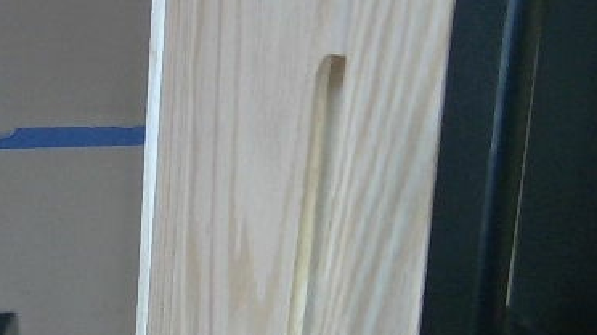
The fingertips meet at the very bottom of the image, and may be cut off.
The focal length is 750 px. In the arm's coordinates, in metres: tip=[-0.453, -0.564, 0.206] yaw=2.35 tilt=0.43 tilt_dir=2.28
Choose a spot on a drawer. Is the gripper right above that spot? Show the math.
Drawer: at (227, 88)
Where the gripper would land: (38, 143)
Gap right in the picture ≈ 0.056 m
Gap up in the picture ≈ 0.032 m
Picture right, in the arm's axes = (cos(yaw), sin(yaw)) = (cos(2.35), sin(2.35)) = (-0.703, 0.711)
Picture up, in the arm's axes = (-sin(yaw), cos(yaw)) = (-0.711, -0.703)
Move = gap right × picture right + gap up × picture up = 0.056 × (-0.703, 0.711) + 0.032 × (-0.711, -0.703) = (-0.062, 0.017) m
Goal = tip + move = (-0.453, -0.564) + (-0.062, 0.017) = (-0.515, -0.547) m
Length of the move = √((-0.062)² + 0.017²) = 0.064 m
Lined up (within 0.02 m)? 0.064 ≥ 0.02, so no
